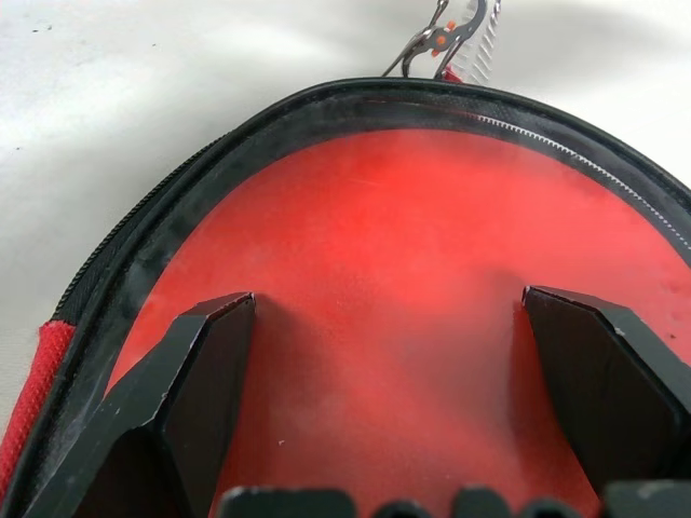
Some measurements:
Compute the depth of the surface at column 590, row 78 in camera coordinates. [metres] 0.181
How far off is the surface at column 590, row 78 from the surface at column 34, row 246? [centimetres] 21.7
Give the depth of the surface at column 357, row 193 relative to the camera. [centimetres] 12.1
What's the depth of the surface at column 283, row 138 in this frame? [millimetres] 124
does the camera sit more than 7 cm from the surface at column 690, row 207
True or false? True
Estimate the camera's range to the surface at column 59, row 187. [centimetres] 12.9
